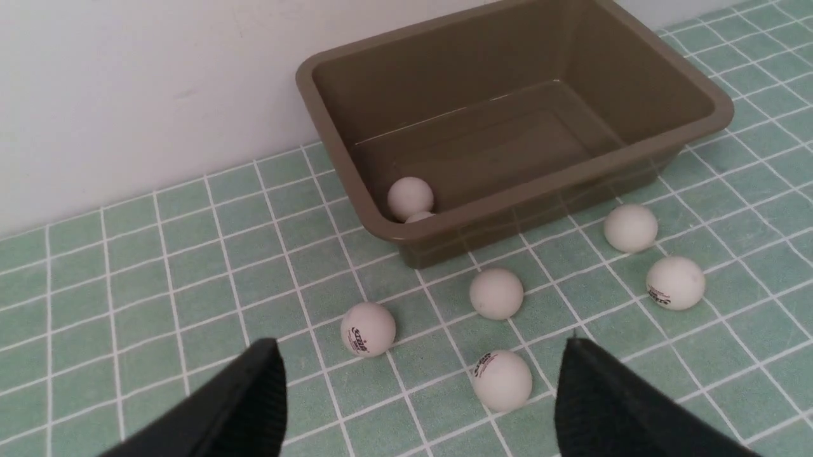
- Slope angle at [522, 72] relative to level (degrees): 84
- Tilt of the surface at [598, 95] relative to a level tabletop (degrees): 78
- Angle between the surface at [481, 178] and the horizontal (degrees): 1
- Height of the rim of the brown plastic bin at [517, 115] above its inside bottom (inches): 3.6
